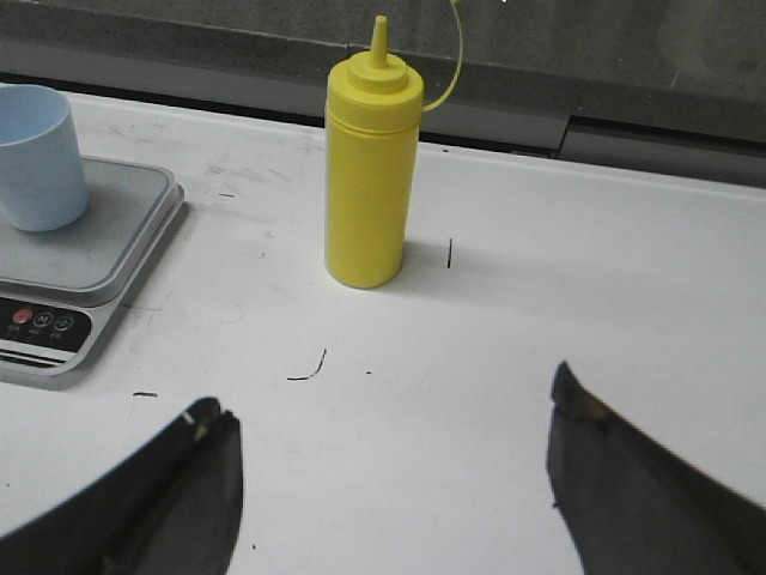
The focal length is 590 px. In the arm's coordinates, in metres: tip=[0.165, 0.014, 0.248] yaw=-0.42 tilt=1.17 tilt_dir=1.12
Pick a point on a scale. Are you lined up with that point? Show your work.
Scale: at (67, 278)
Going straight down, the gripper lands: below the picture
Gap right in the picture: about -0.208 m
Gap up in the picture: about 0.233 m
Picture right, in the arm's axes = (cos(yaw), sin(yaw)) = (cos(-0.42), sin(-0.42)) = (0.913, -0.408)
Picture up, in the arm's axes = (-sin(yaw), cos(yaw)) = (0.408, 0.913)
Move = gap right * picture right + gap up * picture up = -0.208 * (0.913, -0.408) + 0.233 * (0.408, 0.913) = (-0.095, 0.298) m
New position = tip + move = (0.165, 0.014) + (-0.095, 0.298) = (0.070, 0.312) m
Distance to move = sqrt((-0.095)^2 + 0.298^2) = 0.313 m
Lined up (within 0.02 m)? 0.313 >= 0.02, so no
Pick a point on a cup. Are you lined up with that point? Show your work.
Cup: at (43, 192)
Going straight down, the gripper lands: below the picture
Gap right in the picture: about -0.227 m
Gap up in the picture: about 0.274 m
Picture right, in the arm's axes = (cos(yaw), sin(yaw)) = (cos(-0.42), sin(-0.42)) = (0.913, -0.408)
Picture up, in the arm's axes = (-sin(yaw), cos(yaw)) = (0.408, 0.913)
Move = gap right * picture right + gap up * picture up = -0.227 * (0.913, -0.408) + 0.274 * (0.408, 0.913) = (-0.095, 0.343) m
New position = tip + move = (0.165, 0.014) + (-0.095, 0.343) = (0.070, 0.357) m
Distance to move = sqrt((-0.095)^2 + 0.343^2) = 0.356 m
Lined up (within 0.02 m)? 0.356 >= 0.02, so no
